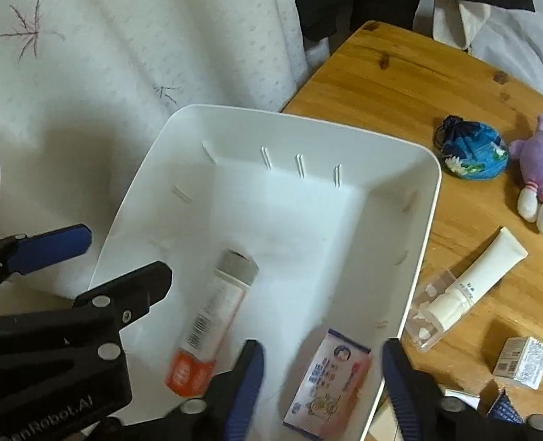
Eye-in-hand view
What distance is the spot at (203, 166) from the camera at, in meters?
0.311

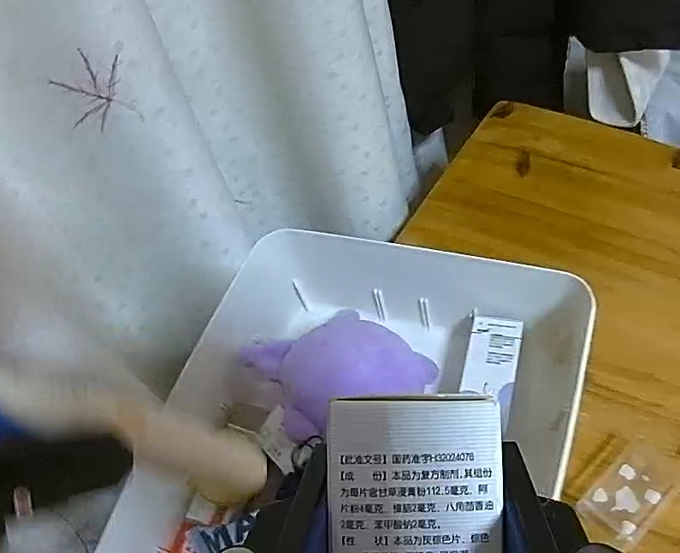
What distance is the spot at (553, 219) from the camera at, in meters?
0.458

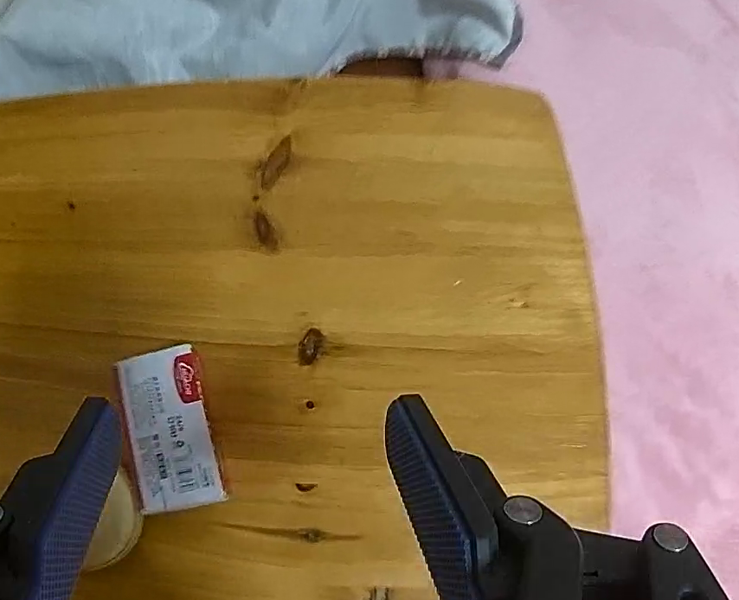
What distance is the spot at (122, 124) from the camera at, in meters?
0.278

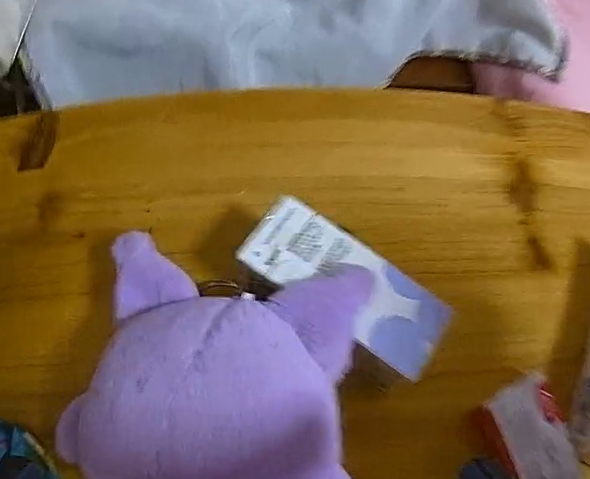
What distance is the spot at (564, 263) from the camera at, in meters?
0.213

